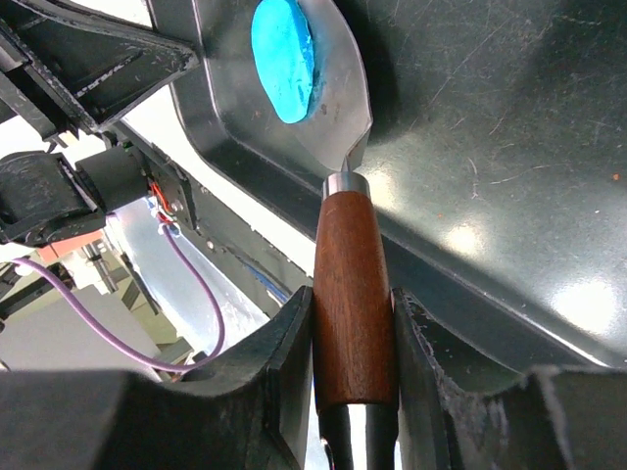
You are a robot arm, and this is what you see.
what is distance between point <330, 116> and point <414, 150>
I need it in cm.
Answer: 5.0 centimetres
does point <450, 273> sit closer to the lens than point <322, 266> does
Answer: no
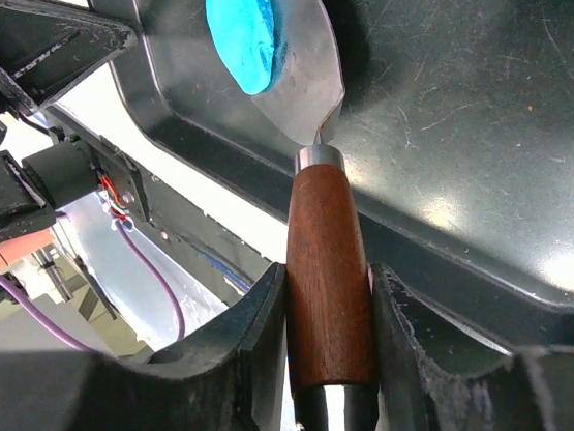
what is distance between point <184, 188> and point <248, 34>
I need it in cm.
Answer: 20.9 centimetres
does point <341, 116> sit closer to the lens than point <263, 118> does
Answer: yes
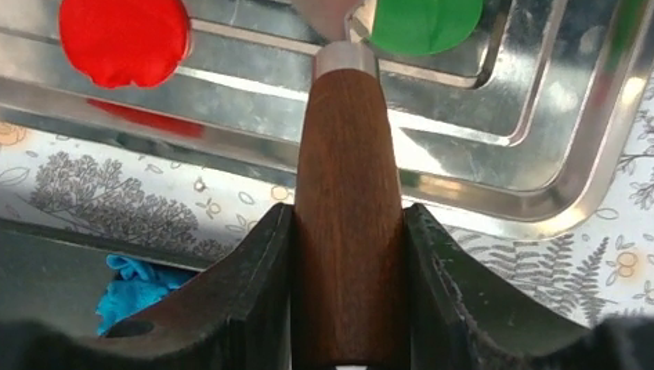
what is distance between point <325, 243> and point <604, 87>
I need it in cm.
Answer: 18.6 centimetres
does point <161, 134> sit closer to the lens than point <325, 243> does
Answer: no
